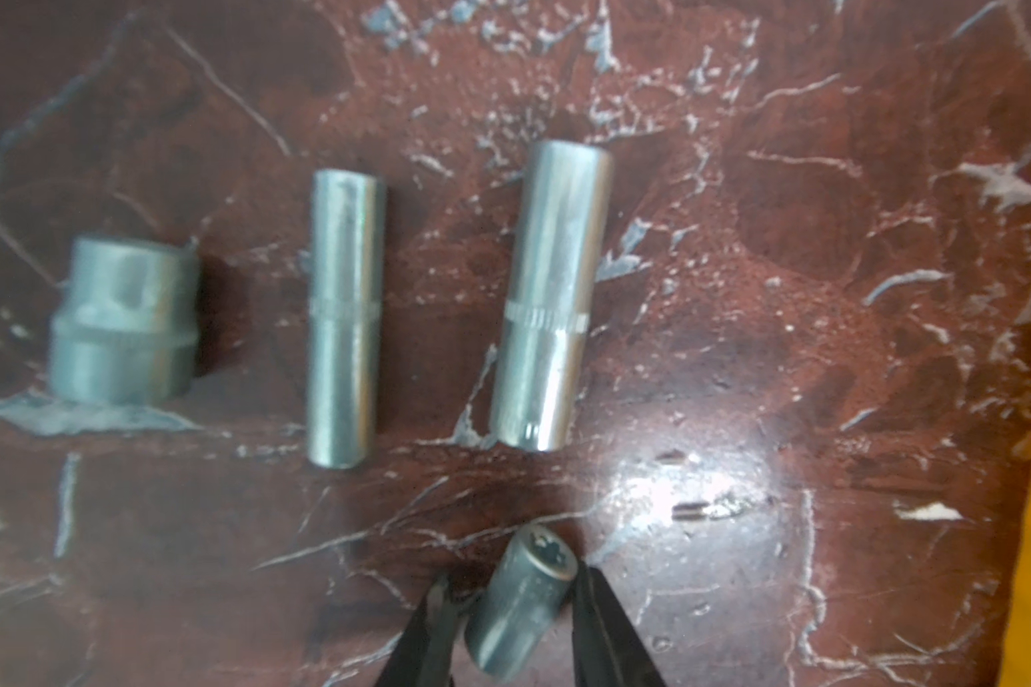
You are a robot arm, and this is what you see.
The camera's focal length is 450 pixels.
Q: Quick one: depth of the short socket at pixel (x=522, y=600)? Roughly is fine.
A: Estimated at 9 centimeters.
